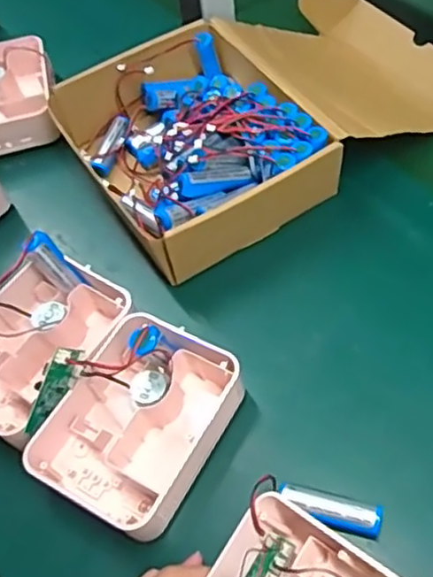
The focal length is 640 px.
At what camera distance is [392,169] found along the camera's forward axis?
0.563 metres

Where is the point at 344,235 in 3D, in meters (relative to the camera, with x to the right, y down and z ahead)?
(0.109, -0.045, 0.528)

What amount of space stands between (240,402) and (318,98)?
28.1 centimetres

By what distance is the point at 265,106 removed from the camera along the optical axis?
1.776 feet

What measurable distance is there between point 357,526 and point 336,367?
4.75 inches

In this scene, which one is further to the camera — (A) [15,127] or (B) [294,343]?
(A) [15,127]

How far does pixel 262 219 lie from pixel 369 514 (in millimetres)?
244

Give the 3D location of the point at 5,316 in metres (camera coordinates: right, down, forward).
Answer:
(-0.162, 0.020, 0.527)

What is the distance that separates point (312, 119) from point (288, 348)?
193 millimetres

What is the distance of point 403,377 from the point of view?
469mm

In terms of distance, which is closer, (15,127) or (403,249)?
(403,249)

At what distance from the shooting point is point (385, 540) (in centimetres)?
41.0

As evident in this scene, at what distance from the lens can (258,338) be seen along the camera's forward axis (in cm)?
50.1

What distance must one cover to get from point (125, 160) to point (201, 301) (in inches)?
6.90

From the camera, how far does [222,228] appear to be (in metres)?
0.506

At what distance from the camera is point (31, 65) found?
2.218ft

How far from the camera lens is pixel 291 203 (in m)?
0.535

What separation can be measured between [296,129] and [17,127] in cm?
27.9

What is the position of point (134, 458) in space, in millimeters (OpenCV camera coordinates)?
(-54, 117, 459)

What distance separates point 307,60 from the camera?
0.613 meters
